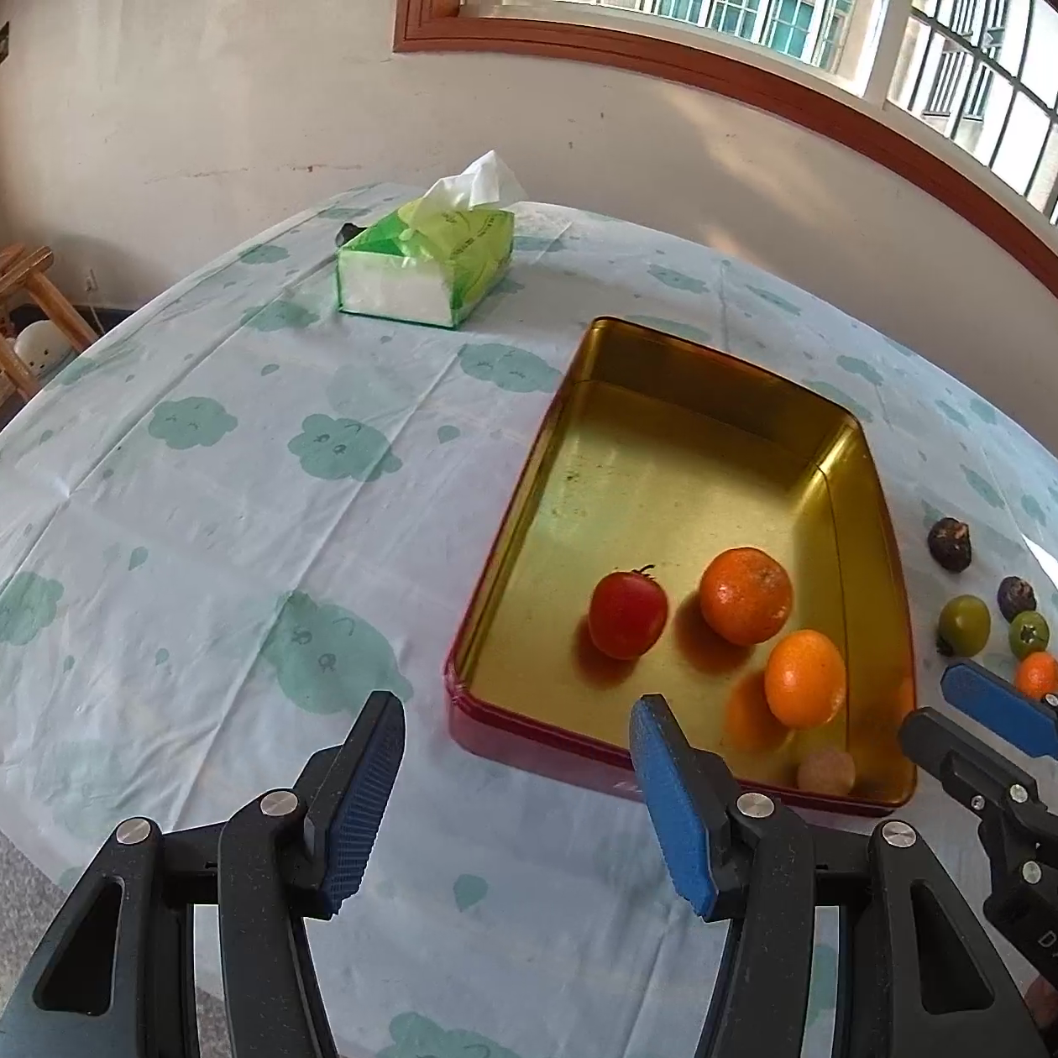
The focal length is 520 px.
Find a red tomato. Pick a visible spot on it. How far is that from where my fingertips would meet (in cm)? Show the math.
Where the fingertips would meet: at (513, 703), depth ≈ 13.1 cm
Red tomato: at (625, 612), depth ≈ 19.0 cm
Ahead = object depth - fingertip depth = 19.0 - 13.1 = 5.9 cm
Right of the fingertips ≈ 4.2 cm
Down from the fingertips ≈ -1.9 cm
Distance = √(ahead² + right² + down²) = √(5.9² + 4.2² + (-1.9)²) = 7.5 cm
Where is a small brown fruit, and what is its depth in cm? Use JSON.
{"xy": [828, 769], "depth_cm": 16.6}
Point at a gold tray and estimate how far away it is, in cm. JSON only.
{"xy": [680, 369], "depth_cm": 28.0}
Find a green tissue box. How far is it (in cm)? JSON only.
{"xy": [426, 264], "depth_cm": 29.4}
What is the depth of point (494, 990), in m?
0.131
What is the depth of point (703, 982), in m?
0.135
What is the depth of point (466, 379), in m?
0.298
